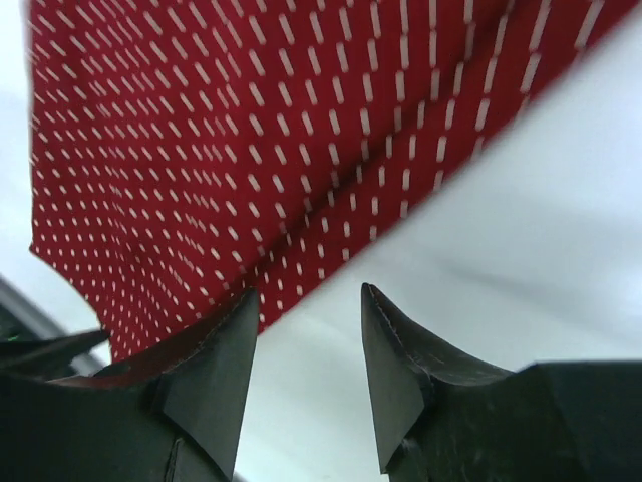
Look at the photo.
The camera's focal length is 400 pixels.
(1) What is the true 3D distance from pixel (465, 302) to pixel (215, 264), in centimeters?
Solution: Around 14.3 cm.
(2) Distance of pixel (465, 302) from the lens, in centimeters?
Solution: Estimated at 17.3 cm.
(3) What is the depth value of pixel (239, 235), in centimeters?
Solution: 22.0 cm from the camera.
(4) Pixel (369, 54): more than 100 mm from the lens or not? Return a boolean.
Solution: true
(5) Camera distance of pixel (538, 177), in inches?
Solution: 5.5 in from the camera.
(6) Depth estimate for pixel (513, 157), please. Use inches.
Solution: I'd estimate 5.6 in.
